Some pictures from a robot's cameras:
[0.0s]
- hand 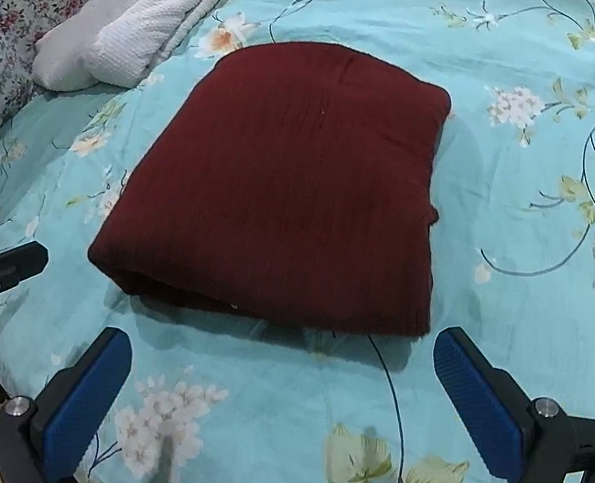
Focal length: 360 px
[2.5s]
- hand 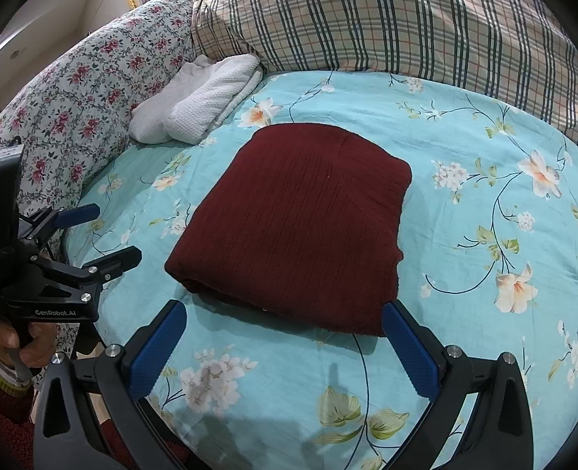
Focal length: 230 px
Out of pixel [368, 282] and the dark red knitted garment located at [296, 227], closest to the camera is pixel [368, 282].
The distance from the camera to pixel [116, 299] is 258 mm.
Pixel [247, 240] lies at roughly 201 mm from the camera.
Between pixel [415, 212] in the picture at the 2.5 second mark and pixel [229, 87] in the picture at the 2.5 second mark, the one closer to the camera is pixel [415, 212] in the picture at the 2.5 second mark.
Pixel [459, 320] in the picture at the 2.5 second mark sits 166 mm from the camera.
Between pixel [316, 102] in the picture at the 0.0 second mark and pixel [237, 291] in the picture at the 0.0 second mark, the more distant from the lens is pixel [316, 102] in the picture at the 0.0 second mark.
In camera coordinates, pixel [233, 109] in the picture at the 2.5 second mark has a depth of 508 mm.
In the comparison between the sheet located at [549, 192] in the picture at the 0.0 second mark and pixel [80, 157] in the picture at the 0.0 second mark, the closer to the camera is the sheet located at [549, 192] in the picture at the 0.0 second mark.
